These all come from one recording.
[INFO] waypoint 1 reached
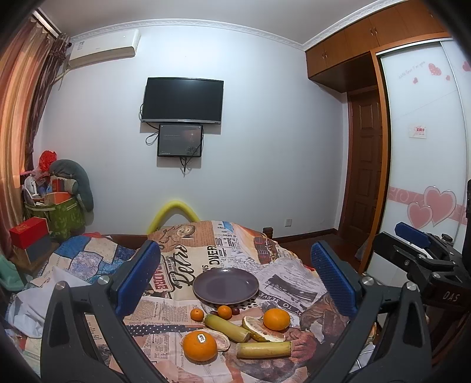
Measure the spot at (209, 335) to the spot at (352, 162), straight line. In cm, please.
About 242.3 cm, straight-line.
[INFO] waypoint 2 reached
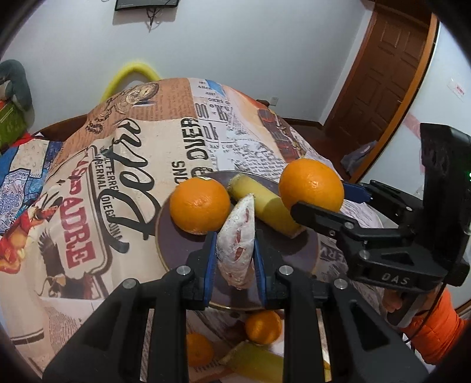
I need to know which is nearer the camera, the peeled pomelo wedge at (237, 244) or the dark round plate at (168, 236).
The closer one is the peeled pomelo wedge.
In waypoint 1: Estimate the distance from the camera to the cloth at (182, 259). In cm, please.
63.2 cm.
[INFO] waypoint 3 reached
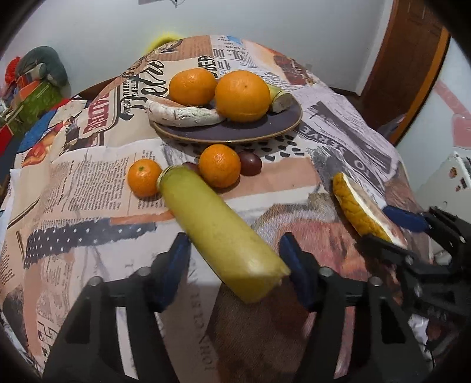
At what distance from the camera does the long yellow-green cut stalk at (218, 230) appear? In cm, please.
The camera is 9.9 cm from the long yellow-green cut stalk at (218, 230).
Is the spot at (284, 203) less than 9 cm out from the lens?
No.
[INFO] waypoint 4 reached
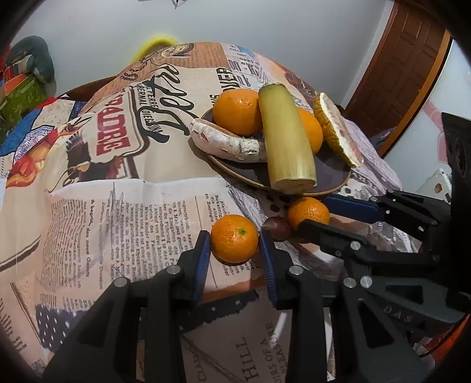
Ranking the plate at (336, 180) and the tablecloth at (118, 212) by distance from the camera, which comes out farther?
The plate is further away.
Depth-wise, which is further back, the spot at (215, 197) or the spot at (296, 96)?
I'd go with the spot at (296, 96).
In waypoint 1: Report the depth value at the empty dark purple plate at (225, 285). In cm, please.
Depth: 49.4 cm.
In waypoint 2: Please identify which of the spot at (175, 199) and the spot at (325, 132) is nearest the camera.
The closer one is the spot at (175, 199).
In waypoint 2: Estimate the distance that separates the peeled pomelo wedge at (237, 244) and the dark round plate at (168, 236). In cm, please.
That's roughly 11.1 cm.
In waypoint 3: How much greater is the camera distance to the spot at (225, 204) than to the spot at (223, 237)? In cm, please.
Roughly 2.2 cm farther from the camera.
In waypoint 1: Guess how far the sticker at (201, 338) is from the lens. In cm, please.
24.1 cm or so.
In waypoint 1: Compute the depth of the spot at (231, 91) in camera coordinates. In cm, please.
Roughly 158.8 cm.
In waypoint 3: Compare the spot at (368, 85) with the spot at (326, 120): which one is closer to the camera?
Pretty sure it's the spot at (326, 120).
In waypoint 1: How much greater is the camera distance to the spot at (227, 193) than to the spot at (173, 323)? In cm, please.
By about 145.0 cm.
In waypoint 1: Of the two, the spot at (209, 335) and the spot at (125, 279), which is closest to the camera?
I'd say the spot at (125, 279).
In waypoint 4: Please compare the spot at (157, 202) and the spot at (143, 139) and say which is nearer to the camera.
The spot at (157, 202) is closer.
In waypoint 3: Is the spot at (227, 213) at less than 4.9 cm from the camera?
No.
